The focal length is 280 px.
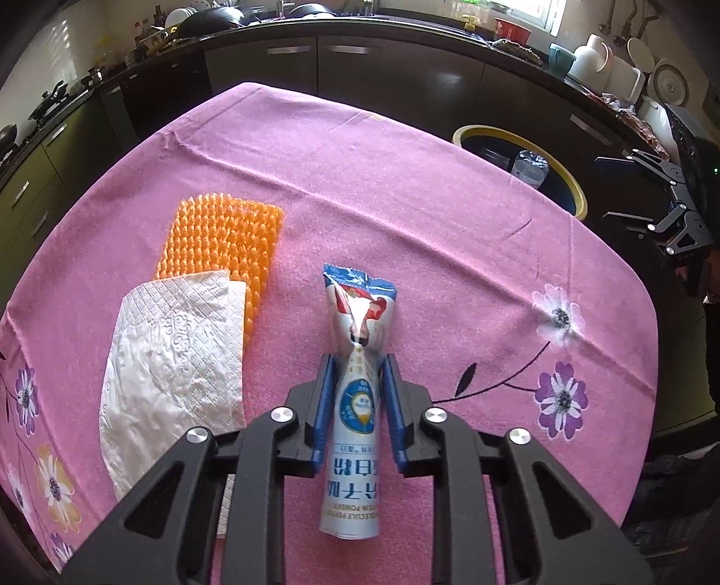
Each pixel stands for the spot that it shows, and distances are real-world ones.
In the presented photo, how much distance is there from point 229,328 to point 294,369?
0.122 feet

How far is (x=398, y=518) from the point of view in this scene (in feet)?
0.31

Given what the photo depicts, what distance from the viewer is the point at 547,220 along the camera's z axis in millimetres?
195

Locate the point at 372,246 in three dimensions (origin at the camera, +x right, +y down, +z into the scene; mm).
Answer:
(9, -29, 166)

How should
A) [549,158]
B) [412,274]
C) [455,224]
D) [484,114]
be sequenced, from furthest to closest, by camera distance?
[484,114] > [549,158] > [455,224] > [412,274]

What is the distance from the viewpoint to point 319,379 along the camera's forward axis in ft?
0.32

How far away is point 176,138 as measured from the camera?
0.689 feet

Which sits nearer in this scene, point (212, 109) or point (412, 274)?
point (412, 274)

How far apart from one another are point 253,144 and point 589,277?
32.0 cm

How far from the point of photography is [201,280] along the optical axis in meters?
0.12

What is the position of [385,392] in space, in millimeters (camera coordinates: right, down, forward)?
(10, 36, 97)

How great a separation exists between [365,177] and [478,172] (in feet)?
0.35

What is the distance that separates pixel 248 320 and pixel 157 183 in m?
0.19

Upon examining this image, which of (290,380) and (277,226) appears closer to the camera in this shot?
(290,380)

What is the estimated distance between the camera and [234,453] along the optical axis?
6.4cm

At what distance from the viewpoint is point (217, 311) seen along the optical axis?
0.12 meters

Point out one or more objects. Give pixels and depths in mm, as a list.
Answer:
- protein powder sachet (356,382): 101 mm

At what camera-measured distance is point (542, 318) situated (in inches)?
5.83
